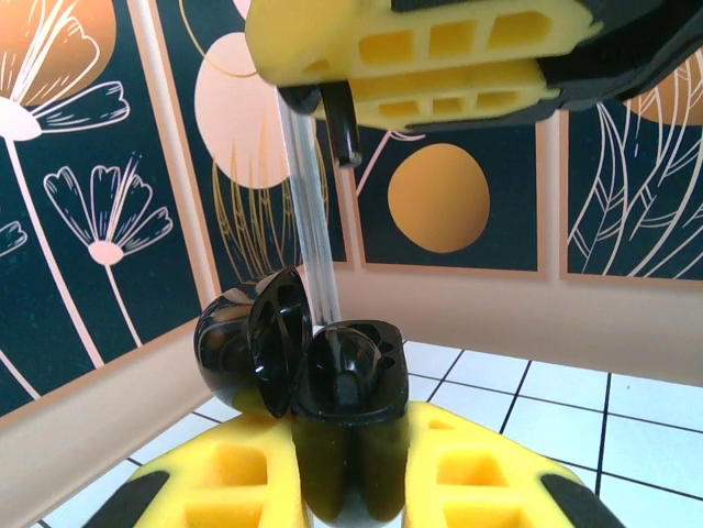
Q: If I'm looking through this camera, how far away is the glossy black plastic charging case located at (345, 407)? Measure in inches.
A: About 3 in
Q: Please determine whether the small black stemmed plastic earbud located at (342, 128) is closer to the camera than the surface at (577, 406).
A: Yes
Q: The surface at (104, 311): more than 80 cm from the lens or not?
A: No
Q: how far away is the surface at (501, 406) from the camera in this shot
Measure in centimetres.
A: About 54 cm
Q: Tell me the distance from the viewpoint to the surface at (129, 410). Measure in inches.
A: About 22 in
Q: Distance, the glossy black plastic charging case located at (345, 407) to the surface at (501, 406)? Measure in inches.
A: About 21 in
